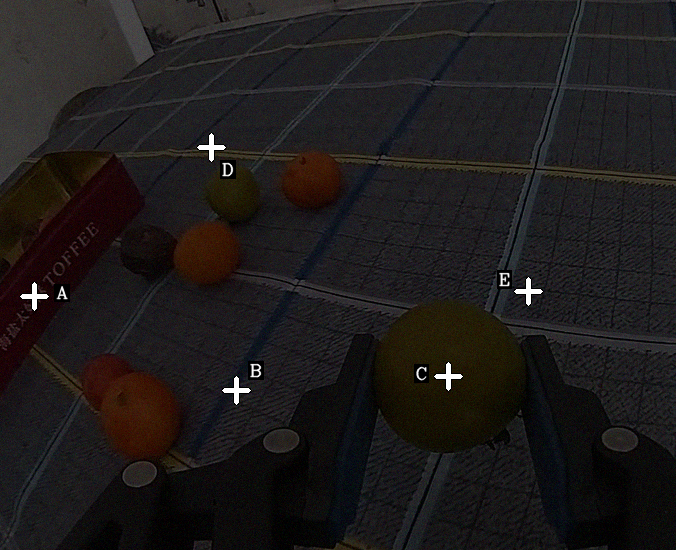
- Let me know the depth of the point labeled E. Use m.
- Around 0.206 m.
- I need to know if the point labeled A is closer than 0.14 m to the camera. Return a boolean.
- false
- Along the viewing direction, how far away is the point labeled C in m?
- Approximately 0.100 m.
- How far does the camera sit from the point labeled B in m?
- It's about 0.224 m away.
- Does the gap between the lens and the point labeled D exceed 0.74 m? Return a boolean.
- false
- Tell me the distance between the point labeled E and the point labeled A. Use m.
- Just about 0.330 m.
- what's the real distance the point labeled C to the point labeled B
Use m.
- 0.147 m
